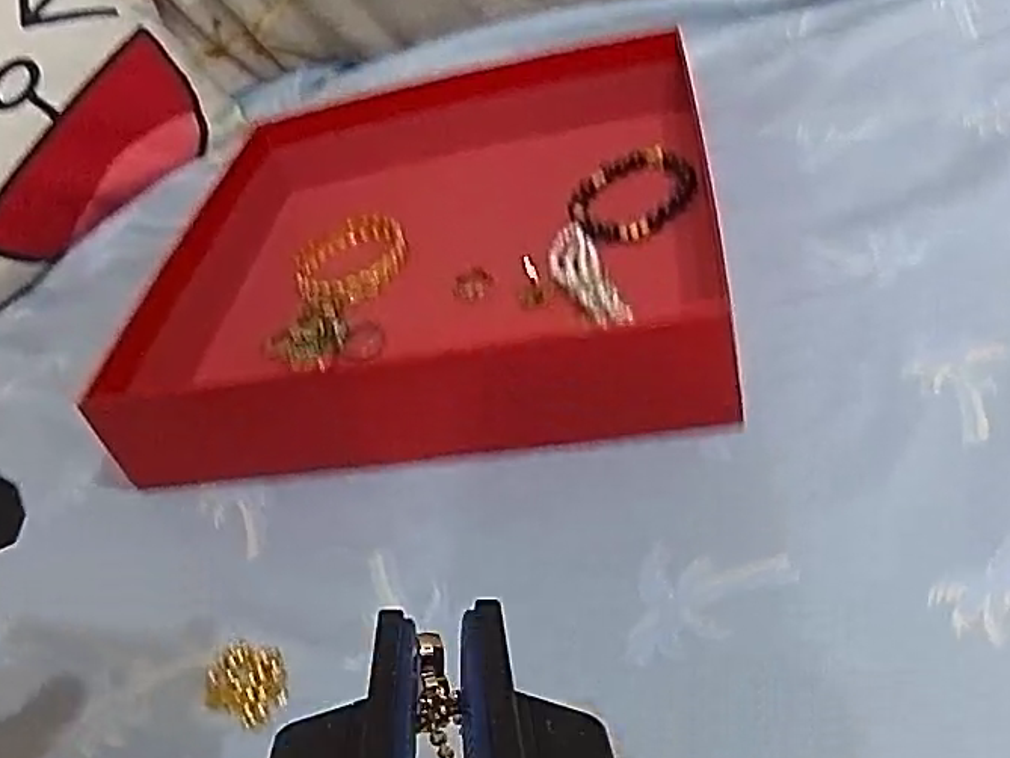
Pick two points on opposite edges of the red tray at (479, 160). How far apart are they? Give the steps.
Physical size: about 25.3 cm
Opposite edges: (141, 302), (715, 225)
Size in the image = sqrt((715 - 141)^2 + (302 - 225)^2) = 579 px
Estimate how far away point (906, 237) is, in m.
0.337
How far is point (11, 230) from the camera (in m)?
0.546
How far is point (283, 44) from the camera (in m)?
0.660
